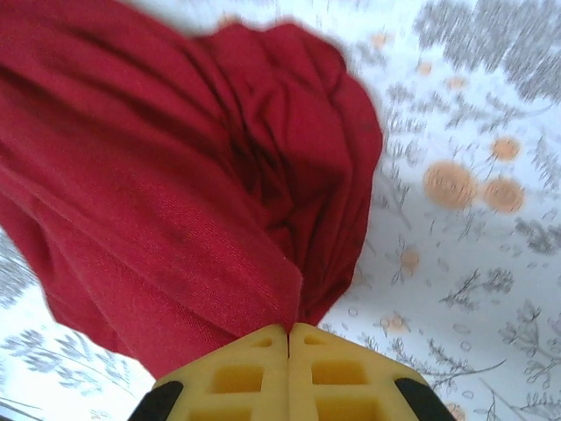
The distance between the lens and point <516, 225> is 25.1 cm.
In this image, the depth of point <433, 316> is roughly 23.9 cm.
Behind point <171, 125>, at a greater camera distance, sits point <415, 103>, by 6.2 cm.
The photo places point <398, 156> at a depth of 27.0 cm.
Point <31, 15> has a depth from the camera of 24.4 cm.
